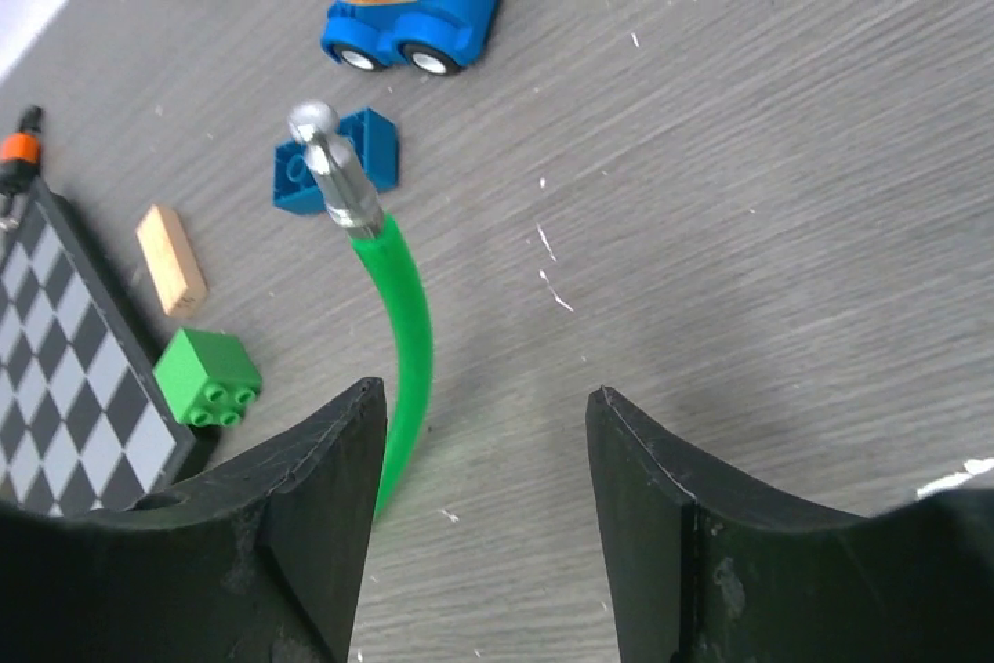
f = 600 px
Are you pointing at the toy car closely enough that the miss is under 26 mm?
No.

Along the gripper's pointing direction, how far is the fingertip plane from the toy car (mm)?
196 mm.

